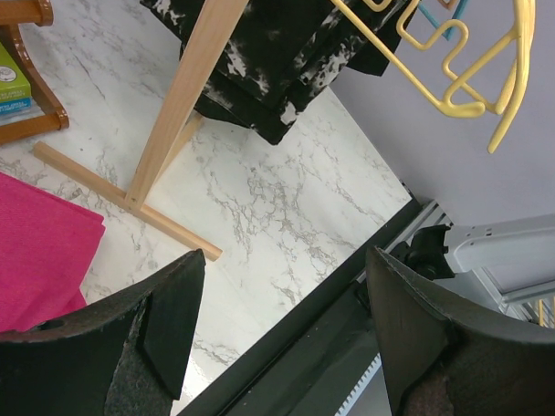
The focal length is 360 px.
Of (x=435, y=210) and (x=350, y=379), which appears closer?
(x=350, y=379)

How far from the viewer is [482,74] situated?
706 millimetres

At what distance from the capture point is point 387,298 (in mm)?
114

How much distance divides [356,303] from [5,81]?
0.584 m

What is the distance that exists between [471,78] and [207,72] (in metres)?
0.649

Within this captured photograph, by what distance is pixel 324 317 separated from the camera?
575 millimetres

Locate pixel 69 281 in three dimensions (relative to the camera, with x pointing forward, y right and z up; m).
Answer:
(0.333, -0.192, -0.068)

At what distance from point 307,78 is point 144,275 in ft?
1.058

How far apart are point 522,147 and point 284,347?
2.054ft

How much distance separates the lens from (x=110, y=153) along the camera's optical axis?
20.36 inches

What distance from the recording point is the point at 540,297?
800 millimetres

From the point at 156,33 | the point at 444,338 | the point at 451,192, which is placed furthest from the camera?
the point at 451,192

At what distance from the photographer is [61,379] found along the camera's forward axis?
5.8 centimetres

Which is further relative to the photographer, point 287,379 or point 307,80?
point 287,379

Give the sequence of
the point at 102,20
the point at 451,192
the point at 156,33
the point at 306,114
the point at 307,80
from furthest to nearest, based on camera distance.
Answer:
1. the point at 451,192
2. the point at 306,114
3. the point at 156,33
4. the point at 102,20
5. the point at 307,80

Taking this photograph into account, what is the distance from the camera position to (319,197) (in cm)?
69.1

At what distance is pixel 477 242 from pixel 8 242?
0.574m

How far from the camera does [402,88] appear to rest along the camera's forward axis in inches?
32.08

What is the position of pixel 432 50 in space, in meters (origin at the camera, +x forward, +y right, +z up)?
(0.742, 0.326, 0.332)

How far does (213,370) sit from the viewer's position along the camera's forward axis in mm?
458

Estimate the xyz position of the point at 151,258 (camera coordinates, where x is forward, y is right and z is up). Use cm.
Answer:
(48.1, -16.9, -6.8)

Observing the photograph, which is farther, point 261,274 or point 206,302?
point 261,274

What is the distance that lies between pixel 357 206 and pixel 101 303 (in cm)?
67.7
